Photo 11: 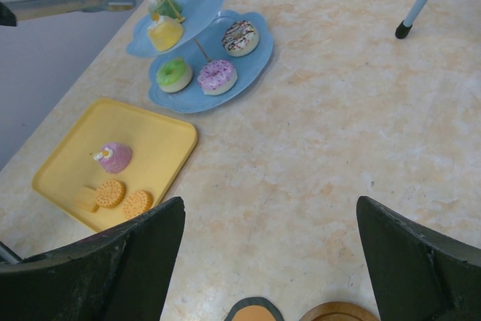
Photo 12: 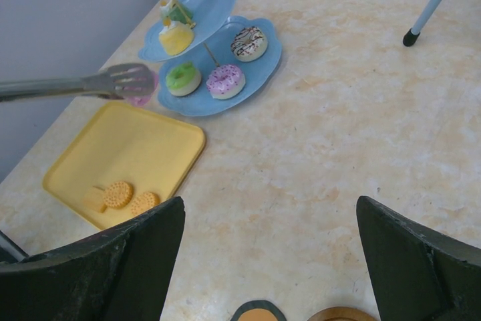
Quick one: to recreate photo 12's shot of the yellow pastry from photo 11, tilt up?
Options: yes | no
no
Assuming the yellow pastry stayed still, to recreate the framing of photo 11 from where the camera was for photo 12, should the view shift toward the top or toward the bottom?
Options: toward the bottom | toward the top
toward the top
